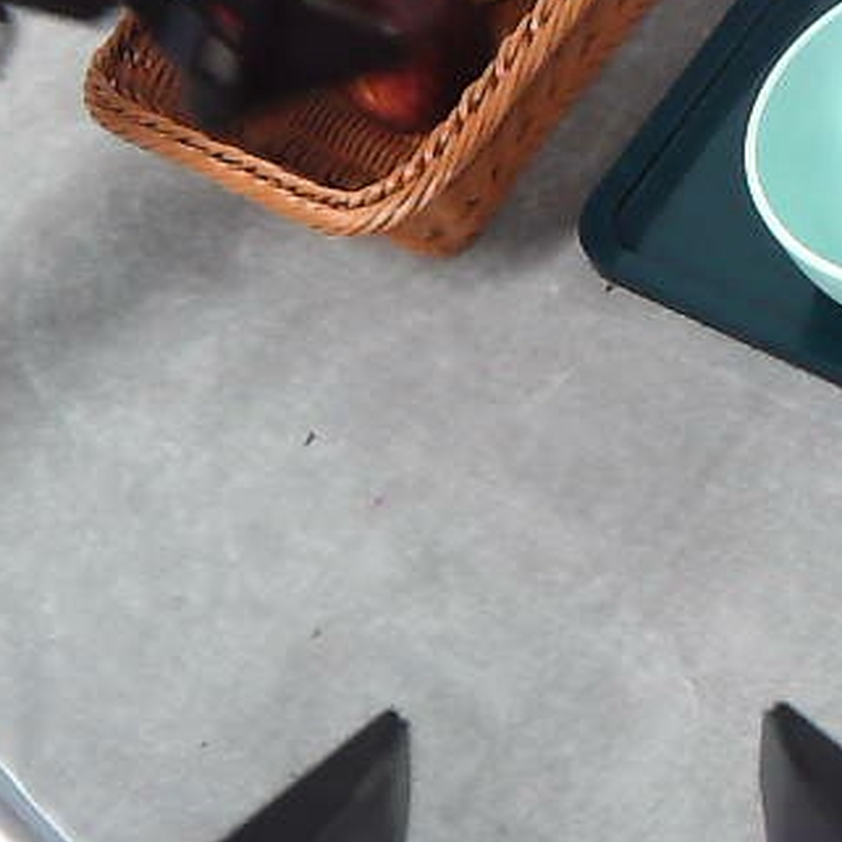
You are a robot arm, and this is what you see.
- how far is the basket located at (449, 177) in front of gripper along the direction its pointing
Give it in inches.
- Around 11.4in
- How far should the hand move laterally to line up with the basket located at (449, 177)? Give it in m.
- Left: 0.043m
